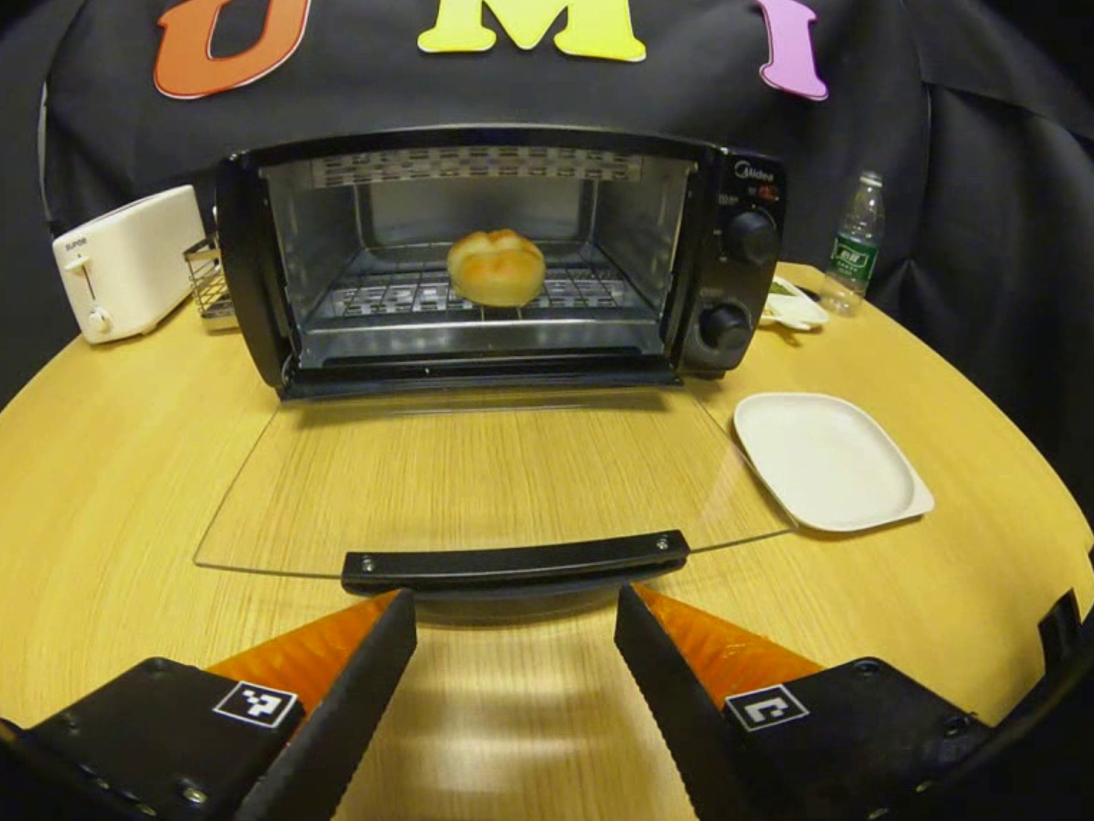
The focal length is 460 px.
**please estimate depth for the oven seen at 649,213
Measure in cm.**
It's 26.8 cm away.

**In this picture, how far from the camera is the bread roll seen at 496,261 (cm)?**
I'd say 26.2 cm.

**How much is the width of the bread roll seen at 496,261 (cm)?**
About 5.9 cm, judging by the image.

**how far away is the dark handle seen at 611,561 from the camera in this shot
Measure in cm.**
16.0 cm or so.

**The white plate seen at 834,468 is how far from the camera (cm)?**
24.1 cm.

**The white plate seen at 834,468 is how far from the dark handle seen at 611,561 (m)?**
It comes to 0.185 m.

